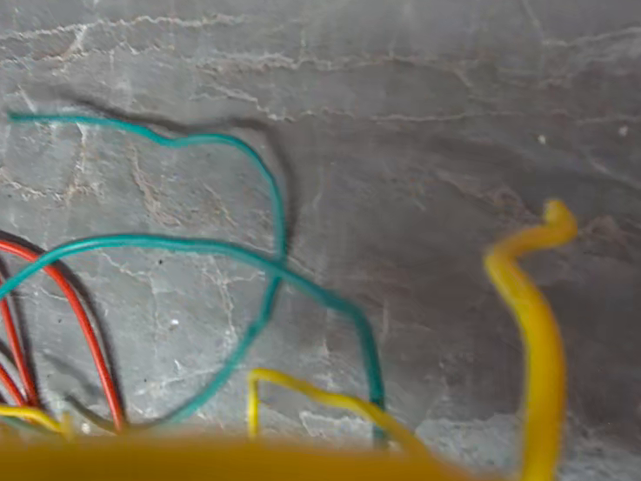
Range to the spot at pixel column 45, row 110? roughly 0.19 m
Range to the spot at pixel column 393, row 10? roughly 0.19 m
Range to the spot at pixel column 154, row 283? roughly 0.19 m
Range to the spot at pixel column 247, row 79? roughly 0.19 m
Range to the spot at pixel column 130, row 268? roughly 0.19 m
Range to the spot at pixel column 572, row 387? roughly 0.18 m
